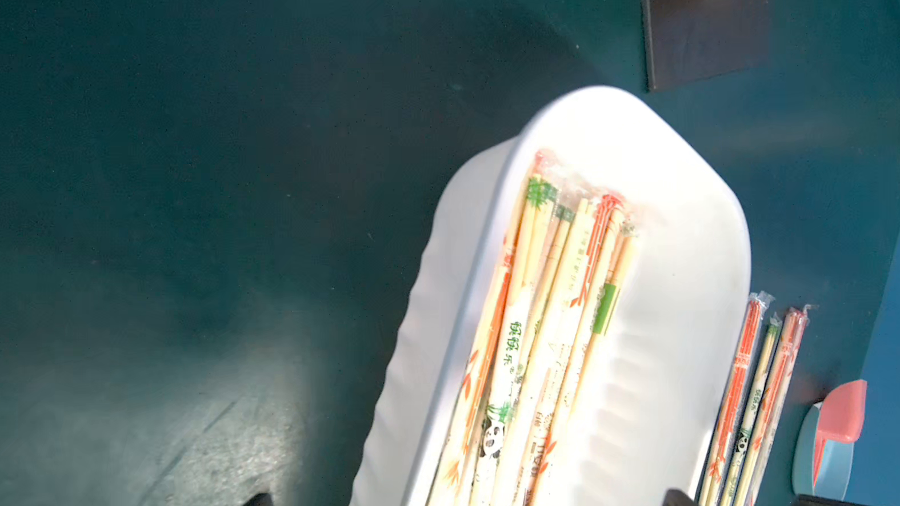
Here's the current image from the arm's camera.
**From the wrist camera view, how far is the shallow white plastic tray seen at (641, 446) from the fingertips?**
14.8 cm

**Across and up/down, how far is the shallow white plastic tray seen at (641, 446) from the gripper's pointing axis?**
right: 9.2 cm, then down: 8.5 cm

